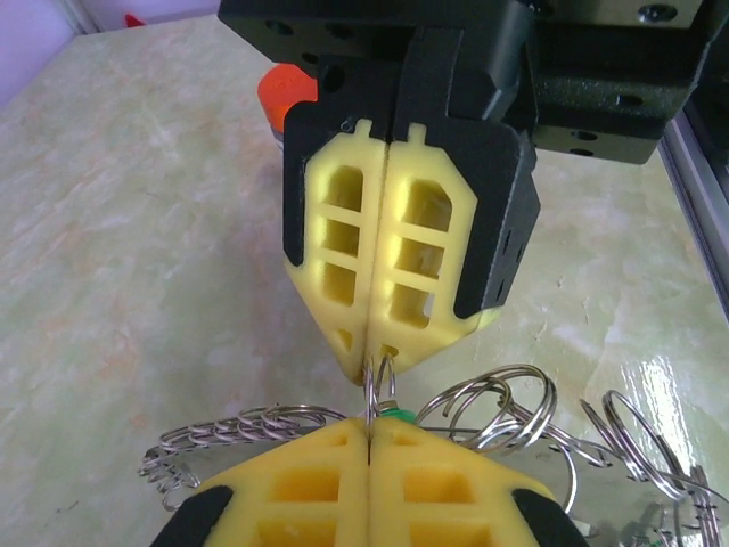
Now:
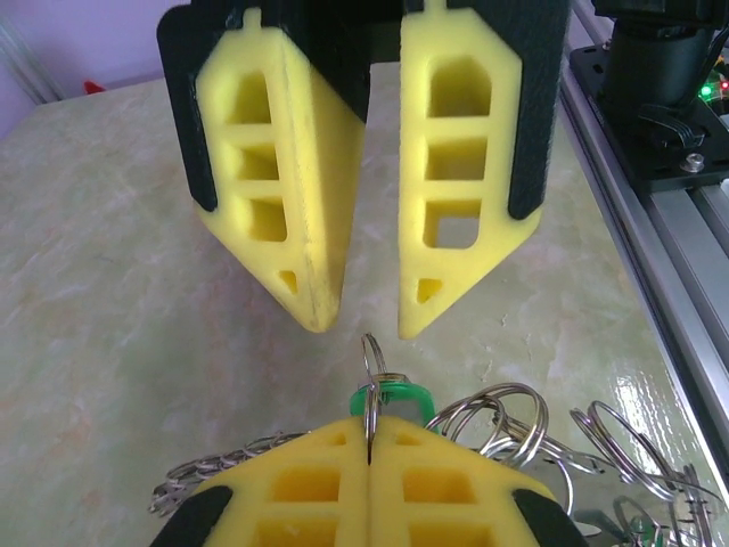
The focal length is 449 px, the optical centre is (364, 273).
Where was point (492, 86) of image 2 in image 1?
moved
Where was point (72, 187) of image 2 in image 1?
[114, 120]
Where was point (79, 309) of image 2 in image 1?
[123, 240]
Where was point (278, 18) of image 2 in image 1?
moved
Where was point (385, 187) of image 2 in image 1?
hidden
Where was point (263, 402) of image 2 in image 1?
[310, 344]
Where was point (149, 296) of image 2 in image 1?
[194, 233]
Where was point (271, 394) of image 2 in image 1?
[318, 337]
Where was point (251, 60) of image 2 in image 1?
moved
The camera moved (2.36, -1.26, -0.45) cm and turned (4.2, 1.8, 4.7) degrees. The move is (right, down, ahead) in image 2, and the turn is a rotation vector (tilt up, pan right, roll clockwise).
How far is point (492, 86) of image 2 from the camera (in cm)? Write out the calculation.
In image 1: it moved, so can't triangulate
Estimated depth ≈ 7.2 cm
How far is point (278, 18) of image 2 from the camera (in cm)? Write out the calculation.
In image 1: it moved, so can't triangulate
Estimated depth ≈ 7.8 cm
